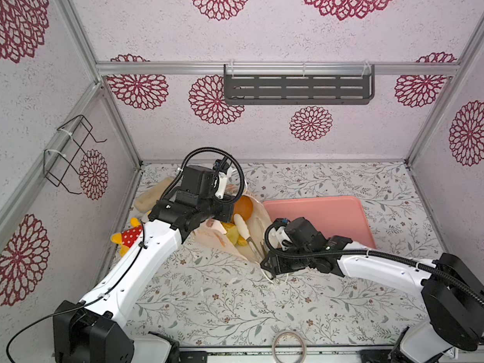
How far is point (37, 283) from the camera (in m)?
0.732
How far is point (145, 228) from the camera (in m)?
0.523
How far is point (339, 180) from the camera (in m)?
1.184
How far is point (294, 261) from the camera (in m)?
0.734
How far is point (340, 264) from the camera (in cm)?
60.1
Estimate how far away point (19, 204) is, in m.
0.634
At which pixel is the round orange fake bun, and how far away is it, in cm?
(243, 206), 93.2 cm
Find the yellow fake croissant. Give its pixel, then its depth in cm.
(230, 231), 88.1 cm
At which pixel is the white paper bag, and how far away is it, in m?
(261, 223), 0.959 m
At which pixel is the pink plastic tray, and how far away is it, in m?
(347, 219), 1.059 m
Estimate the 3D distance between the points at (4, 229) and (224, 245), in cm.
48.7
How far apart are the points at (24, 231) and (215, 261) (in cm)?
51.1
